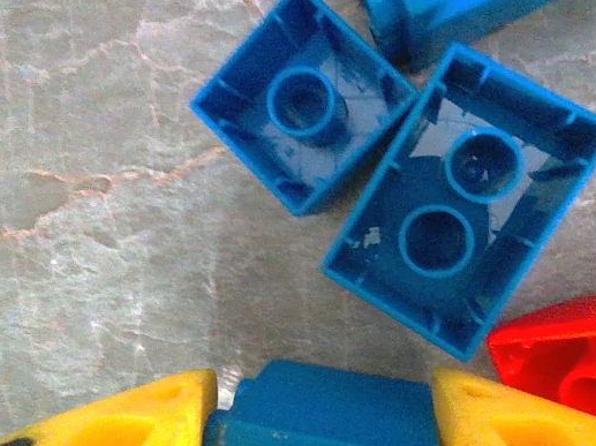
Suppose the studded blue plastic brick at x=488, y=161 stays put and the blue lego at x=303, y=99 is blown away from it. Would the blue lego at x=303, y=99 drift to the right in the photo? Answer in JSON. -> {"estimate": "no"}
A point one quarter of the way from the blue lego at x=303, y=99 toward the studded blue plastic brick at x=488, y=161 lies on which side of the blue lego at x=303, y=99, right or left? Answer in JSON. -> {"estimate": "right"}
